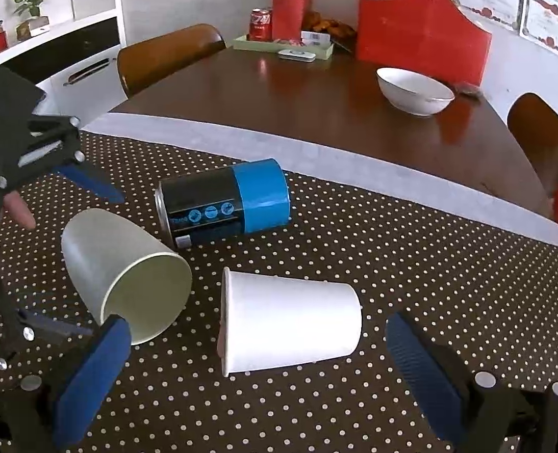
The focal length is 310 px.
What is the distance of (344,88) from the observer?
0.63m

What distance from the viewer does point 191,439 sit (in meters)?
0.17

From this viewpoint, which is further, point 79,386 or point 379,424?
point 379,424

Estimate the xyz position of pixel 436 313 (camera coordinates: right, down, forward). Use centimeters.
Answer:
(14.3, 7.7, 25.2)

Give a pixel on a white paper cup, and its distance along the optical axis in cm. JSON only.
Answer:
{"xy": [290, 322], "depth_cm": 18.0}

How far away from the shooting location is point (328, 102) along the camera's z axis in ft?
1.85

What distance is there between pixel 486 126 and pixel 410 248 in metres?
0.51

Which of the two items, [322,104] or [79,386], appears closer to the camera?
[79,386]

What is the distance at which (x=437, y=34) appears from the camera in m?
0.71

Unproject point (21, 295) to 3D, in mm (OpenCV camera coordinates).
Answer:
(-256, 69, 230)

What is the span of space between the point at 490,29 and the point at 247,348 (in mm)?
1239

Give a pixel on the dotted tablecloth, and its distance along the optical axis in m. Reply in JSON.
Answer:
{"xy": [435, 279], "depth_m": 0.279}

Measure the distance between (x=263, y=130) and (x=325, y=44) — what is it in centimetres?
62.5

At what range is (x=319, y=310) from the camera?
0.19 metres

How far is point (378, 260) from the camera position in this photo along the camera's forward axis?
293mm

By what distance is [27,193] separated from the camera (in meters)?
0.34

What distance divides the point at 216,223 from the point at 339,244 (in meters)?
0.12

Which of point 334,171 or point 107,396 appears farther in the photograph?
point 334,171

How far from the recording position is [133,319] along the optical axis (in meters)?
0.22
